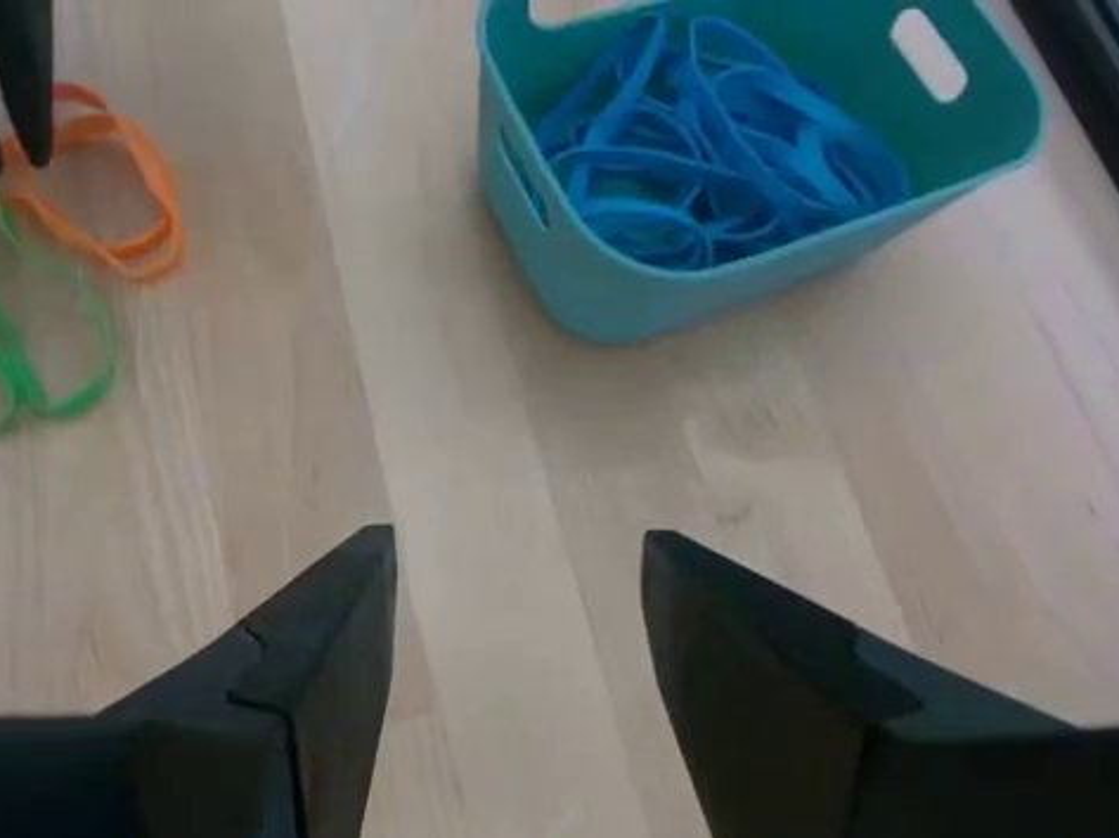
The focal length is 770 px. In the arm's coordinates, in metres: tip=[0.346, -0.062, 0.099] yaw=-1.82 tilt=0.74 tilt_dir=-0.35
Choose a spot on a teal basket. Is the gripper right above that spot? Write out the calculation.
Teal basket: pixel (618, 299)
Going straight down, the gripper lands at: (452, 642)
Error right in the image ≈ 0.040 m
Error up in the image ≈ 0.082 m
Image right, in the arm's axes = (cos(yaw), sin(yaw)) = (cos(-1.82), sin(-1.82)) = (-0.247, -0.969)
Image up, in the arm's axes = (-sin(yaw), cos(yaw)) = (0.969, -0.247)
Move = error right · image right + error up · image up = 0.040 · (-0.247, -0.969) + 0.082 · (0.969, -0.247) = (0.070, -0.059) m
Goal = tip + move = (0.346, -0.062) + (0.070, -0.059) = (0.416, -0.121) m
Distance to move = √(0.070² + (-0.059)²) = 0.092 m
Lined up (within 0.02 m)? 0.092 ≥ 0.02, so no
